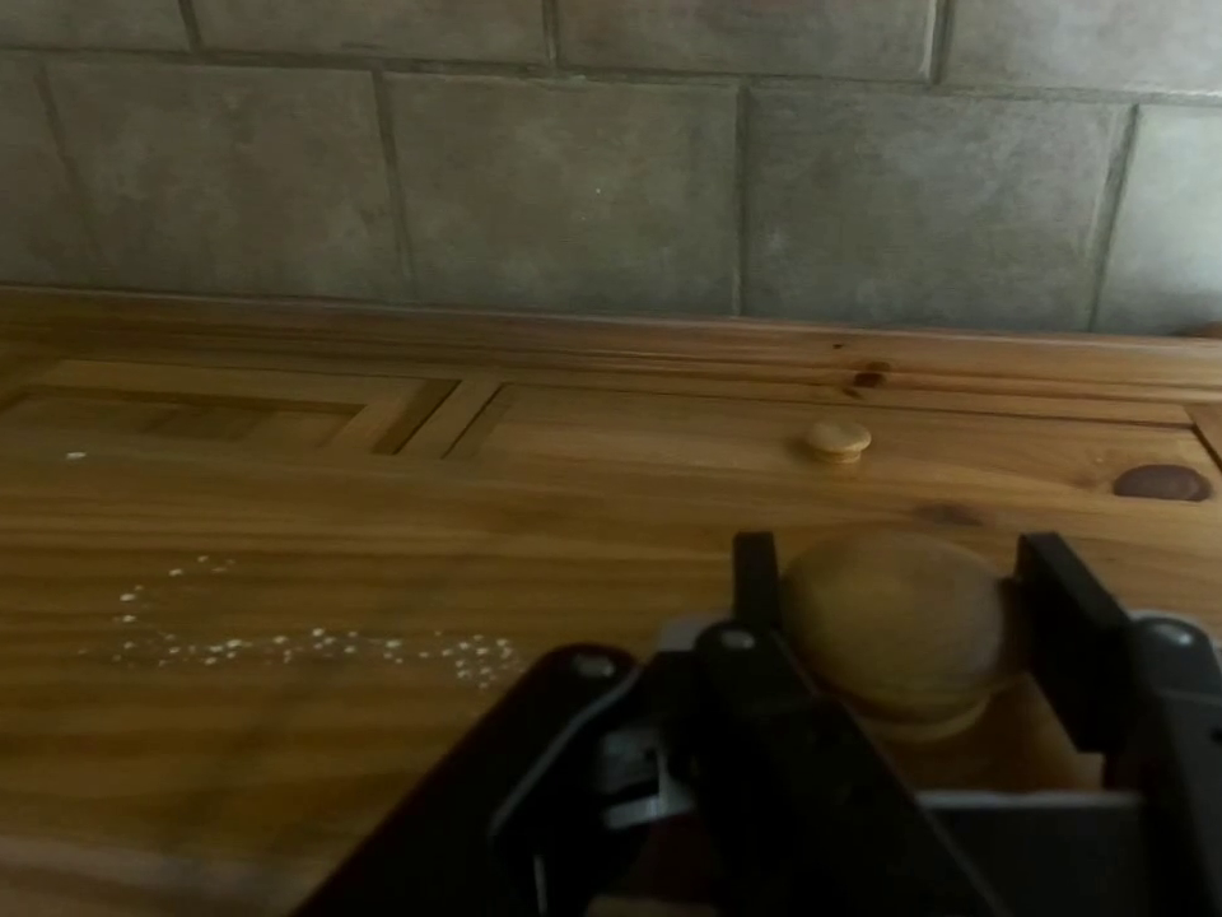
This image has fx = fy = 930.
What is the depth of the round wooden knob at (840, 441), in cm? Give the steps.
Real size ≈ 4.5 cm
Endpoints: (805, 441), (871, 441)
Size in the image = 871 − 805 = 66 px
Depth = focal length × real size / size in the image = 930 × 4.5 / 66 = 63.4 cm
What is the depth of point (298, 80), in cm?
78.8
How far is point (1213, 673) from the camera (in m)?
0.117
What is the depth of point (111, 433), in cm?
66.4
